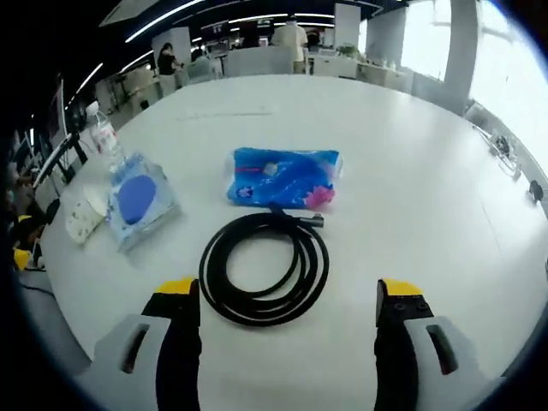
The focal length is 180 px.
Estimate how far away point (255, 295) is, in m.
0.139
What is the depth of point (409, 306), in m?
0.064
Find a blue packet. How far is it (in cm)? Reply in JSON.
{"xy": [286, 179], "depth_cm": 22.1}
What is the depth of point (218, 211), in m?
0.205
